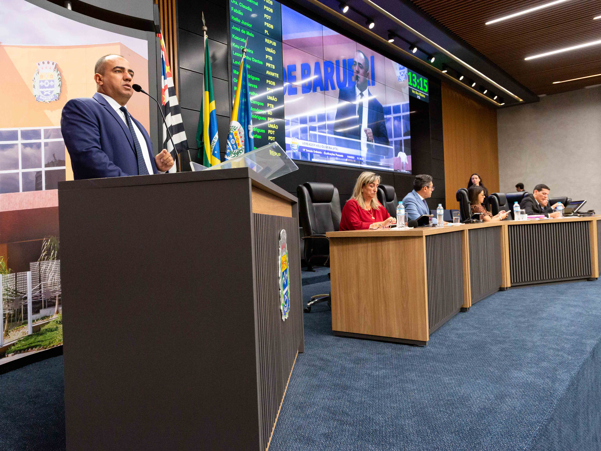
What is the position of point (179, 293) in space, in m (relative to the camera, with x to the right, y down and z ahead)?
(-0.29, 0.17, 0.97)

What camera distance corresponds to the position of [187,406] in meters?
0.96

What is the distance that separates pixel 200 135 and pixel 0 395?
2.69 meters

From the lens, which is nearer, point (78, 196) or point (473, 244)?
point (78, 196)

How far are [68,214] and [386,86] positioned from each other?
22.2ft

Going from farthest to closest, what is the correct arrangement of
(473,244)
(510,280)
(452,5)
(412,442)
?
(452,5)
(510,280)
(473,244)
(412,442)

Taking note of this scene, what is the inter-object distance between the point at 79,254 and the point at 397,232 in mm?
1665

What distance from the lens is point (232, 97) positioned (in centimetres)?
438

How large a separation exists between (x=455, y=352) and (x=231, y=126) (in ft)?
9.23

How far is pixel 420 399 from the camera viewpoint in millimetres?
1556

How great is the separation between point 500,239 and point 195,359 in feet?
11.6

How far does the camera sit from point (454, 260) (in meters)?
2.86

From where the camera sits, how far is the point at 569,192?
10.2 metres

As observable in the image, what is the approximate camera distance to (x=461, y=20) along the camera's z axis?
606 centimetres

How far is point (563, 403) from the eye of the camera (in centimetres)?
151

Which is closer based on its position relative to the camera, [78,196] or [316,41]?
[78,196]

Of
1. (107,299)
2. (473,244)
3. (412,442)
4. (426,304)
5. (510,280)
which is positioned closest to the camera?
(107,299)

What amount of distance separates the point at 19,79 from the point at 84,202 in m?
1.77

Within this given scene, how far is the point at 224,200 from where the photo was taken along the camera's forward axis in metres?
0.94

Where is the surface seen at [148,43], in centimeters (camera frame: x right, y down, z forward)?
(-112, -134, 296)

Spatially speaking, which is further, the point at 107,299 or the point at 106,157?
the point at 106,157

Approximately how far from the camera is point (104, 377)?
100 cm

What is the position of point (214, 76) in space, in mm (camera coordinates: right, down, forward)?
(-892, -1550, 4189)
